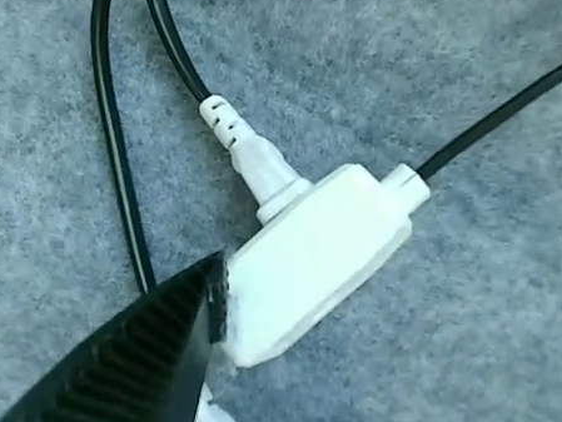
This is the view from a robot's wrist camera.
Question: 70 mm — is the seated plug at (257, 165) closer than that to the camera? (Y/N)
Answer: N.

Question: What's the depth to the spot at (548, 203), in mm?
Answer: I'd say 156 mm.

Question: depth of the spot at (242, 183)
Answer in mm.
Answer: The depth is 174 mm.

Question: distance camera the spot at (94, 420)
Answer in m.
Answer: Close to 0.084 m.

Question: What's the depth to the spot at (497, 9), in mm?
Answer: It's roughly 163 mm from the lens.

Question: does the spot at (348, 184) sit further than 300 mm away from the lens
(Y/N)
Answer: N.

